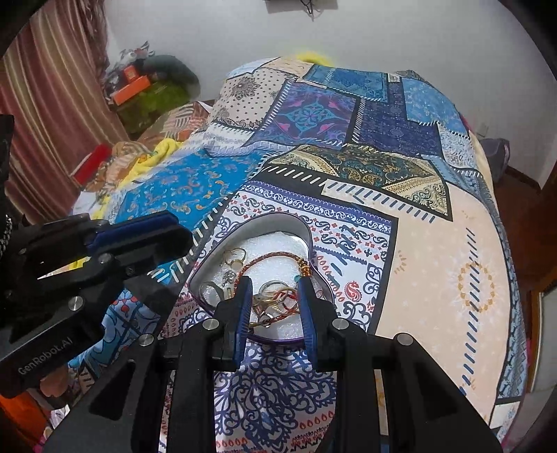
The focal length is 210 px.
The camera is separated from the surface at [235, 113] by 458 millimeters.
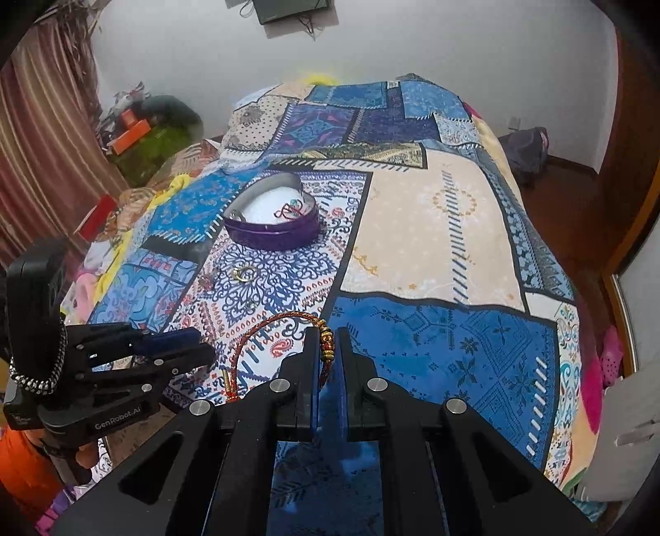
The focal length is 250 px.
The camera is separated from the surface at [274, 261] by 240 millimeters.
